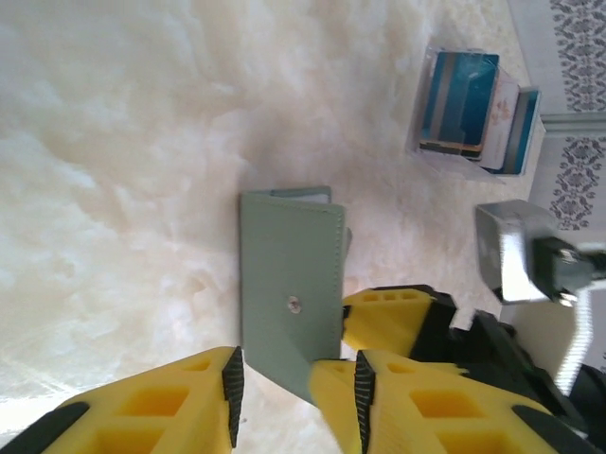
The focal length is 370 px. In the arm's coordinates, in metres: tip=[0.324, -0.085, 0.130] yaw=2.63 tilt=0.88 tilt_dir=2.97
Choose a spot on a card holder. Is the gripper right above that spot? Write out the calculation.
Card holder: at (289, 274)
Where the gripper would land: (106, 271)
Gap right in the picture ≈ 0.072 m
Gap up in the picture ≈ -0.009 m
Picture right, in the arm's axes = (cos(yaw), sin(yaw)) = (cos(2.63), sin(2.63)) = (-0.872, 0.490)
Picture up, in the arm's axes = (-sin(yaw), cos(yaw)) = (-0.490, -0.872)
Move = gap right · picture right + gap up · picture up = 0.072 · (-0.872, 0.490) + (-0.009) · (-0.490, -0.872) = (-0.058, 0.043) m
New position = tip + move = (0.324, -0.085) + (-0.058, 0.043) = (0.266, -0.042) m
Length of the move = √((-0.058)² + 0.043²) = 0.072 m
Lined up (within 0.02 m)? 0.072 ≥ 0.02, so no
